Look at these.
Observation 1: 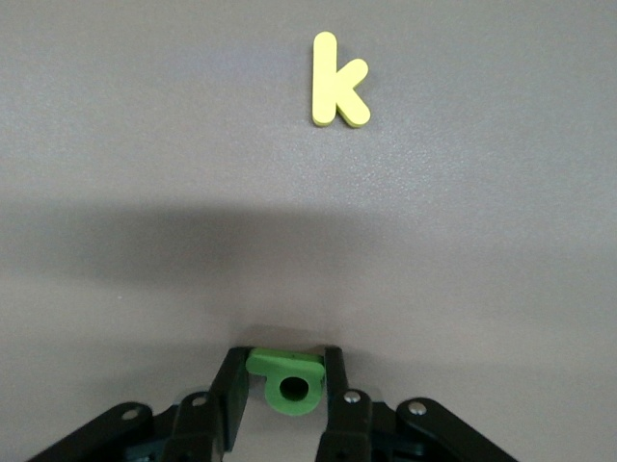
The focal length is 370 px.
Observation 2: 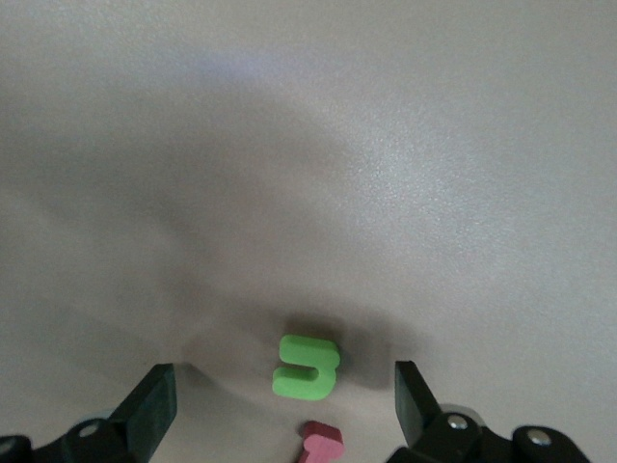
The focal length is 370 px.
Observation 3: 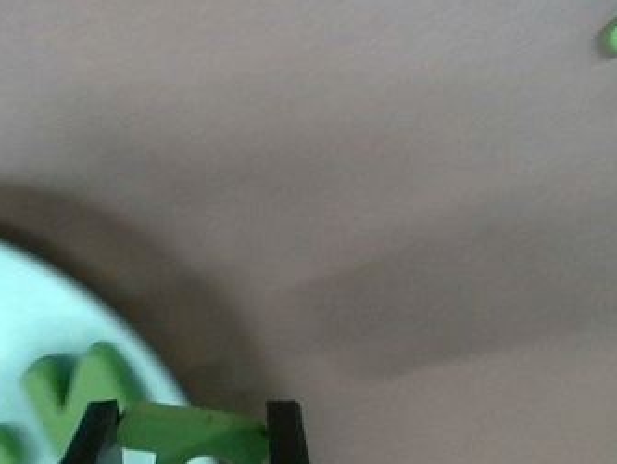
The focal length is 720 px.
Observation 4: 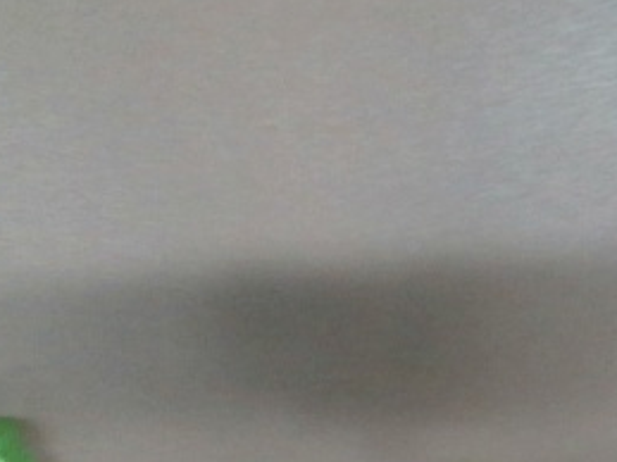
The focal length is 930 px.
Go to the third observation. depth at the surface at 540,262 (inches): 8
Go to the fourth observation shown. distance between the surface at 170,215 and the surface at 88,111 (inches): 1
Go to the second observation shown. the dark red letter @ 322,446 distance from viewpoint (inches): 6
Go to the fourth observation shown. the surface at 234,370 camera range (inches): 7
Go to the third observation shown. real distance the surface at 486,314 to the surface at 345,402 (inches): 2
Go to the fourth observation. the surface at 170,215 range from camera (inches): 8
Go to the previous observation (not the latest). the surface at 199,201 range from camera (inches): 8
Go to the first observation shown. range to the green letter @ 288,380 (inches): 6
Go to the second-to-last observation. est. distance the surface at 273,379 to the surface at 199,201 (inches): 2
